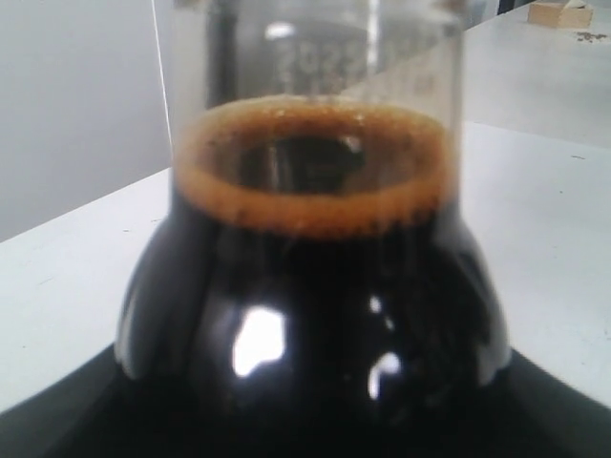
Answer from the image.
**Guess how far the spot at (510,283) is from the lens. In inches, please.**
About 13.7 in

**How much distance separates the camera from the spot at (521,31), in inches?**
About 54.0 in

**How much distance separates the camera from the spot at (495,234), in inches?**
About 16.0 in

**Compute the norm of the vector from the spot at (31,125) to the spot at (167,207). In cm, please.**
About 52.5 cm

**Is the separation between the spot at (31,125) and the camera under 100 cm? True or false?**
True

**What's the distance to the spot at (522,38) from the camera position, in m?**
About 1.275 m

